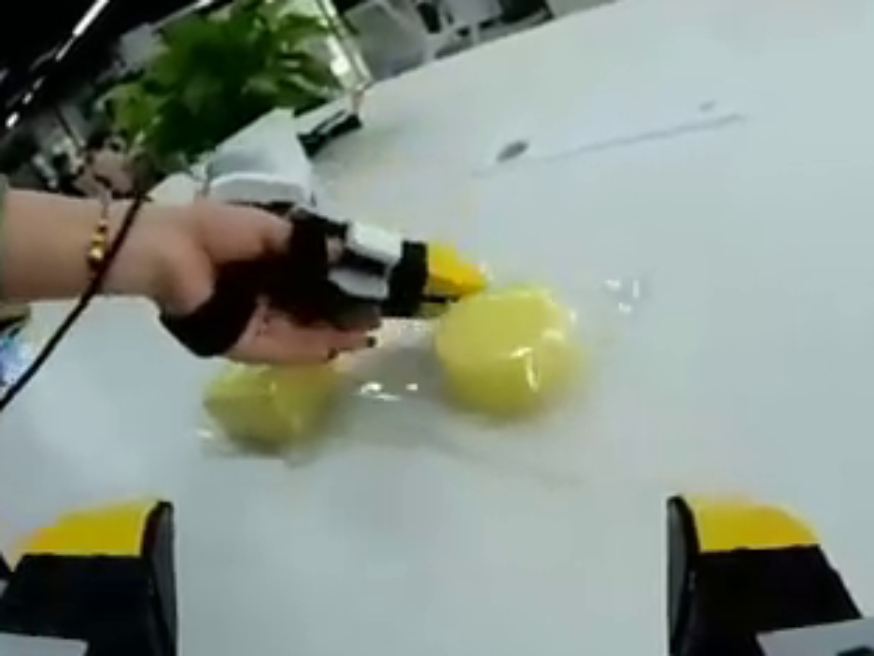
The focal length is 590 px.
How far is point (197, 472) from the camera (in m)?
0.402
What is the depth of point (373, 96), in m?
1.289
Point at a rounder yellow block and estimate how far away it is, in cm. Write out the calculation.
Pixel: (508, 349)
Opposite edges: (442, 367), (575, 336)
Size in pixels = sqrt((575 - 442)^2 + (367 - 336)^2) = 137 px
True size ≈ 7.4 cm
Distance = focal length * true size / size in pixels = 590 * 7.4 / 137 = 31.9 cm
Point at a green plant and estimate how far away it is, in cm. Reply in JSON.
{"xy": [222, 68], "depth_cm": 80.6}
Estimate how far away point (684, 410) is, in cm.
25.4
